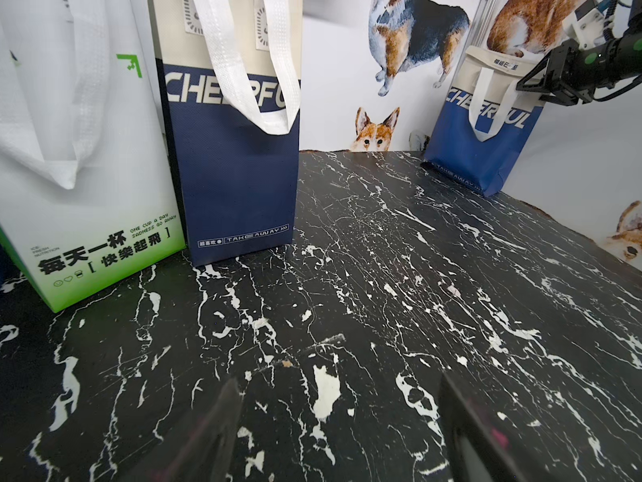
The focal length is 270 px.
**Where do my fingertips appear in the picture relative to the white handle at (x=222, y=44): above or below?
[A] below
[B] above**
[A]

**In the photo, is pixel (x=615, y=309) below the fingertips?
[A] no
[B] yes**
[A]

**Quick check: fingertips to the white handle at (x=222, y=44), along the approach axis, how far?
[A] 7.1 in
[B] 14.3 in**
[A]

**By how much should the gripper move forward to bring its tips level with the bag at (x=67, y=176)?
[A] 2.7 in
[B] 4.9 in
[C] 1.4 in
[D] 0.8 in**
[B]

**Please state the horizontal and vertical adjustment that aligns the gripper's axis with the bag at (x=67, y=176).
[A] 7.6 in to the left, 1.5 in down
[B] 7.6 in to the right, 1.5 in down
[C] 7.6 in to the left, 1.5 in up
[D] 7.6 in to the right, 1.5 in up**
[C]

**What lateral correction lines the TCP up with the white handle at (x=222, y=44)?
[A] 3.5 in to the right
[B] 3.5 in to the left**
[B]

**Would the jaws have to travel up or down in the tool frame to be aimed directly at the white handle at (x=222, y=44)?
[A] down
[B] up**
[B]

